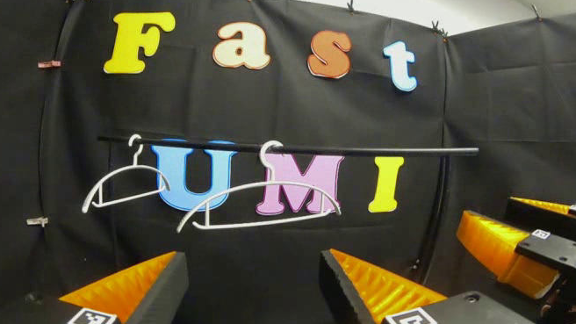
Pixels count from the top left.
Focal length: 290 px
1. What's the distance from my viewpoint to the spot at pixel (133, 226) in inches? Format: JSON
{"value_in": 37.3}
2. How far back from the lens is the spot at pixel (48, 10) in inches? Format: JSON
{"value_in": 25.8}
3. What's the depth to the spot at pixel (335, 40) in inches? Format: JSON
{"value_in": 42.9}
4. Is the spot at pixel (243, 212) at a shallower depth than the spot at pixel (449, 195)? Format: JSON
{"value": true}
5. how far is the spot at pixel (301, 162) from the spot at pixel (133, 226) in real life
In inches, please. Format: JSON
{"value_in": 28.4}
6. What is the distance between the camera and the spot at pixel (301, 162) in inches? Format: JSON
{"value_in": 43.7}
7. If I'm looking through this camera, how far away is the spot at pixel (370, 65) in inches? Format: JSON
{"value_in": 44.6}
